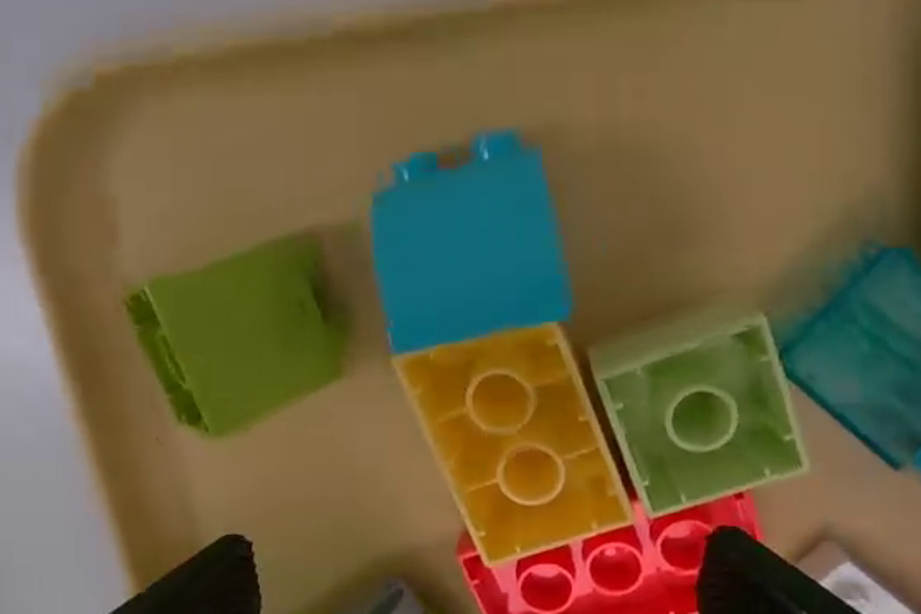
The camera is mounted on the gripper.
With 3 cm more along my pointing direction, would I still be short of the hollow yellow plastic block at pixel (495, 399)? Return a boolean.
True
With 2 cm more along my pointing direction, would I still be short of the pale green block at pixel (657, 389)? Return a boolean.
True
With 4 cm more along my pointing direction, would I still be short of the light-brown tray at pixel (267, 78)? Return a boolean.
True
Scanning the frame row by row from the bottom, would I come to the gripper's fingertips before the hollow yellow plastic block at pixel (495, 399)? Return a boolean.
True.
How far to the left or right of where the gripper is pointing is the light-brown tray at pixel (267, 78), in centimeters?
Should be 4.7 cm left.
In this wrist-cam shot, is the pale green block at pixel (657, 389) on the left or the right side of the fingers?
Right, no doubt.
